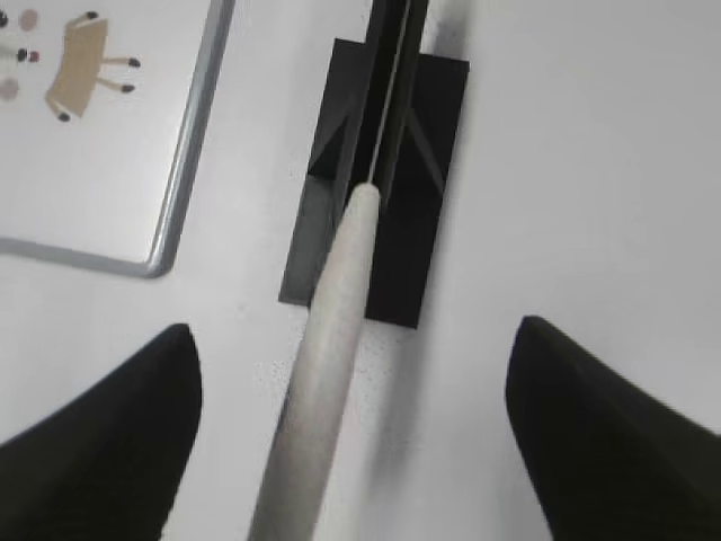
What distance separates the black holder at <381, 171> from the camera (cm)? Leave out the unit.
18.3
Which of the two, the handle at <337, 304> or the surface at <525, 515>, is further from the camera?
surface at <525, 515>
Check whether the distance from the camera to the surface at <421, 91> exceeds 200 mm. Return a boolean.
True
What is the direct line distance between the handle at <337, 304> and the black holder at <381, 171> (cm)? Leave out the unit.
4.8
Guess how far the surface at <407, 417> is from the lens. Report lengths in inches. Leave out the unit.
11.9
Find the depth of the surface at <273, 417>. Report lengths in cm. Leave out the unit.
30.4
